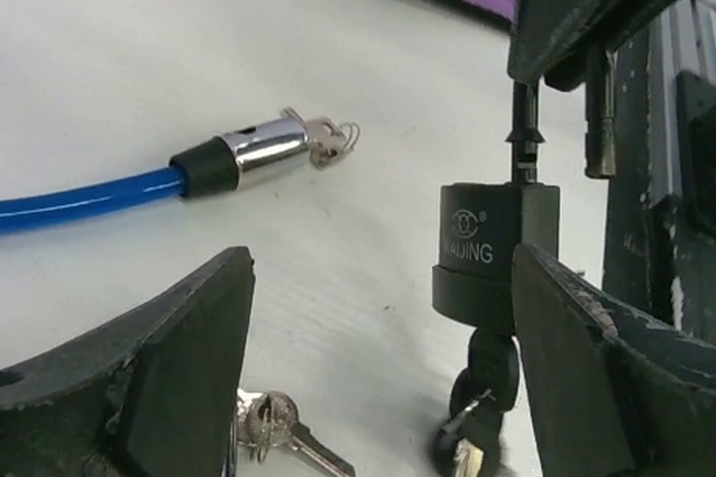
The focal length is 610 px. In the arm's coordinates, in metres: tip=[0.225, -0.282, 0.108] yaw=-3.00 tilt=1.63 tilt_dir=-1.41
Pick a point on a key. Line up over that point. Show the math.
Key: at (272, 421)
Going straight down, the gripper lands at: (289, 411)
Gap right in the picture ≈ -0.006 m
Gap up in the picture ≈ -0.004 m
Picture right, in the arm's axes = (cos(yaw), sin(yaw)) = (cos(-3.00), sin(-3.00)) = (-0.990, -0.141)
Picture up, in the arm's axes = (-sin(yaw), cos(yaw)) = (0.141, -0.990)
Move = gap right · picture right + gap up · picture up = -0.006 · (-0.990, -0.141) + (-0.004) · (0.141, -0.990) = (0.005, 0.005) m
New position = tip + move = (0.225, -0.282) + (0.005, 0.005) = (0.230, -0.277) m
Distance to move = √(0.005² + 0.005²) = 0.007 m
Lined up already (within 0.02 m)? 0.007 < 0.02, so yes
